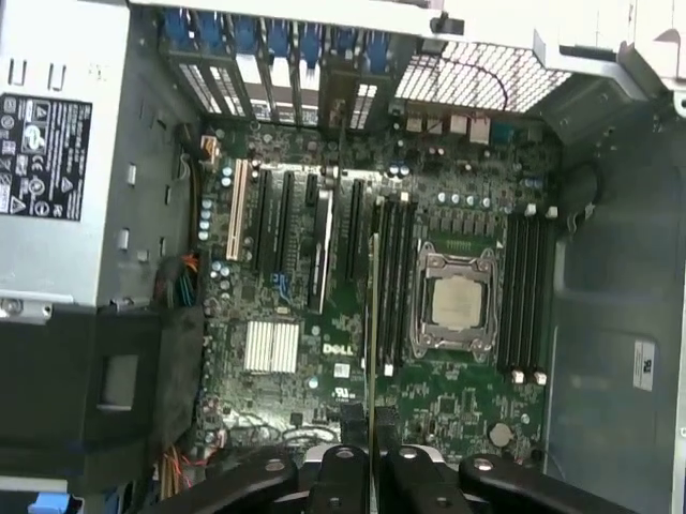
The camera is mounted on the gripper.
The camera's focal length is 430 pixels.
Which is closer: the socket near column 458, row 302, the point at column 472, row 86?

point at column 472, row 86

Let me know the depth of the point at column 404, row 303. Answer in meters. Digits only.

0.377

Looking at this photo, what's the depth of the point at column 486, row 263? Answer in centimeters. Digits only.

38.2

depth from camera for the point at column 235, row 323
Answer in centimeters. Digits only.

37.0

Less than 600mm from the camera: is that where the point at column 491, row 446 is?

yes

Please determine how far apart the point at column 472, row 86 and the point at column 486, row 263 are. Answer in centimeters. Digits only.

15.2

